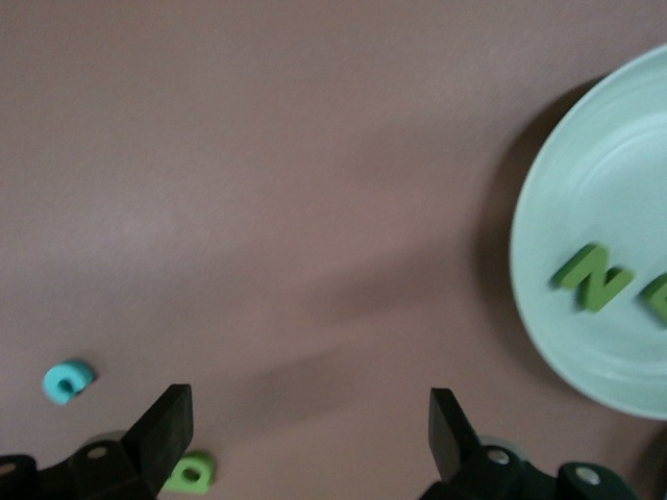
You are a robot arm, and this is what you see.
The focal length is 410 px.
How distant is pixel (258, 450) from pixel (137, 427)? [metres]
0.152 metres

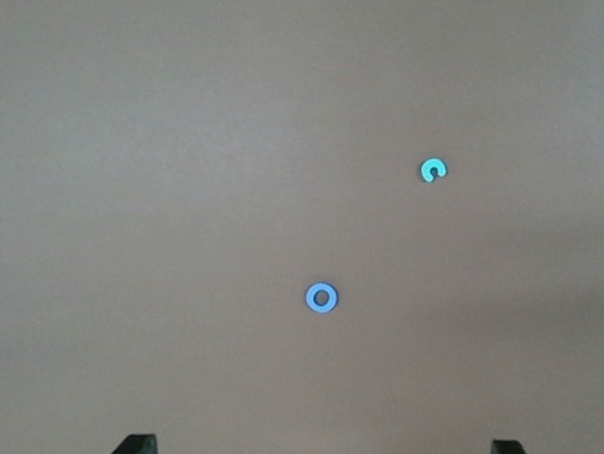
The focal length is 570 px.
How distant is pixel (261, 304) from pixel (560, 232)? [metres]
0.337 metres

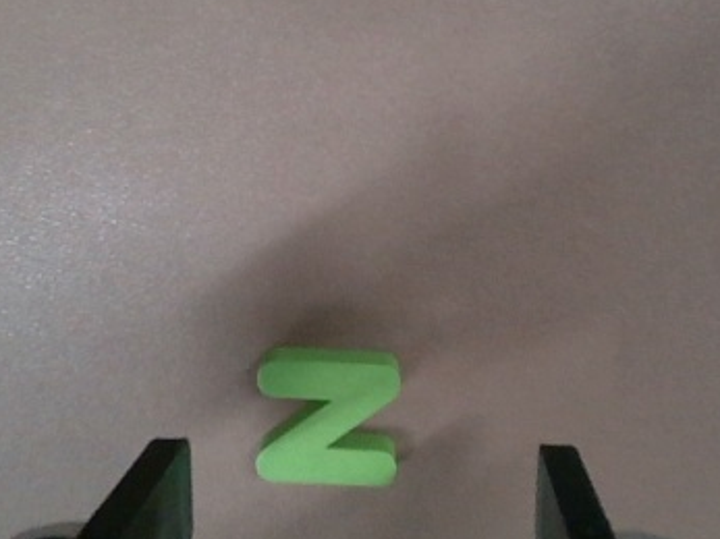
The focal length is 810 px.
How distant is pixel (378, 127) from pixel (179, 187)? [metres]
0.047 metres

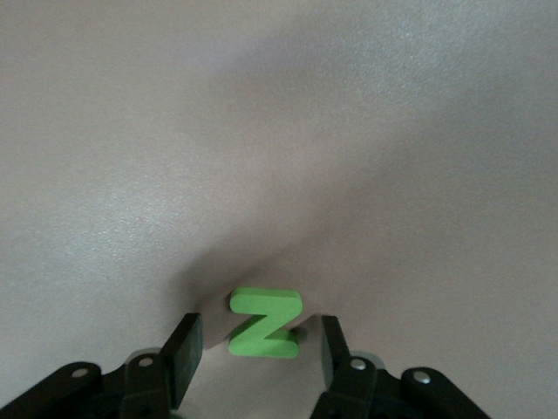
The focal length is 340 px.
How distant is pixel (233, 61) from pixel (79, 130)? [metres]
0.071 metres

